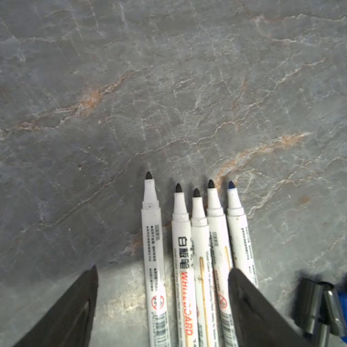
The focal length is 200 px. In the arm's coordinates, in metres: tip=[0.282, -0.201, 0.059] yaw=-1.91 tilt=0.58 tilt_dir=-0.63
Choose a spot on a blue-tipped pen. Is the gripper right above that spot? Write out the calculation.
Blue-tipped pen: pixel (235, 222)
Where the gripper would land: (143, 252)
Error right in the picture ~ 0.066 m
Error up in the picture ~ 0.019 m
Picture right, in the arm's axes = (cos(yaw), sin(yaw)) = (cos(-1.91), sin(-1.91)) = (-0.333, -0.943)
Picture up, in the arm's axes = (-sin(yaw), cos(yaw)) = (0.943, -0.333)
Move = error right * picture right + error up * picture up = 0.066 * (-0.333, -0.943) + 0.019 * (0.943, -0.333) = (-0.004, -0.069) m
New position = tip + move = (0.282, -0.201) + (-0.004, -0.069) = (0.278, -0.270) m
Distance to move = sqrt((-0.004)**2 + (-0.069)**2) = 0.069 m
Lined up (within 0.02 m)? 0.069 >= 0.02, so no
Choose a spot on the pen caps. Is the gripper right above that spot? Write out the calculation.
Pen caps: pixel (336, 306)
Where the gripper would land: (143, 252)
Error right in the picture ~ 0.151 m
Error up in the picture ~ -0.044 m
Picture right, in the arm's axes = (cos(yaw), sin(yaw)) = (cos(-1.91), sin(-1.91)) = (-0.333, -0.943)
Picture up, in the arm's axes = (-sin(yaw), cos(yaw)) = (0.943, -0.333)
Move = error right * picture right + error up * picture up = 0.151 * (-0.333, -0.943) + (-0.044) * (0.943, -0.333) = (-0.092, -0.128) m
New position = tip + move = (0.282, -0.201) + (-0.092, -0.128) = (0.190, -0.329) m
Distance to move = sqrt((-0.092)**2 + (-0.128)**2) = 0.158 m
Lined up (within 0.02 m)? 0.158 >= 0.02, so no
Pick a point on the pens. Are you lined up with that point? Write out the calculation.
Pens: pixel (195, 255)
Where the gripper would land: (143, 252)
Error right in the picture ~ 0.037 m
Error up in the picture ~ -0.004 m
Picture right, in the arm's axes = (cos(yaw), sin(yaw)) = (cos(-1.91), sin(-1.91)) = (-0.333, -0.943)
Picture up, in the arm's axes = (-sin(yaw), cos(yaw)) = (0.943, -0.333)
Move = error right * picture right + error up * picture up = 0.037 * (-0.333, -0.943) + (-0.004) * (0.943, -0.333) = (-0.016, -0.034) m
New position = tip + move = (0.282, -0.201) + (-0.016, -0.034) = (0.266, -0.235) m
Distance to move = sqrt((-0.016)**2 + (-0.034)**2) = 0.038 m
Lined up (within 0.02 m)? 0.038 >= 0.02, so no
